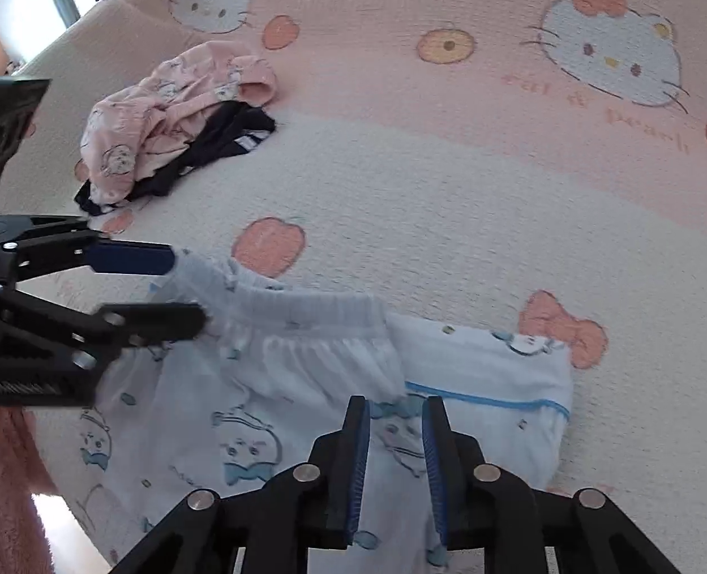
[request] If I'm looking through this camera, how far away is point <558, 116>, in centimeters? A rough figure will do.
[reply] The depth is 26 cm.
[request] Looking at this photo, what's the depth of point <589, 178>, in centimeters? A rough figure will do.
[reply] It's roughly 22 cm from the lens.
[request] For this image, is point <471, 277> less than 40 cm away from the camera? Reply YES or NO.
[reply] YES.
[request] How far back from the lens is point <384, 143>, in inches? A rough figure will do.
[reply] It's about 11 in away.
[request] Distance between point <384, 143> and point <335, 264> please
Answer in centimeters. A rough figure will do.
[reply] I'd say 13 cm.
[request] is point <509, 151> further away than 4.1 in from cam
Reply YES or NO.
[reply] YES.
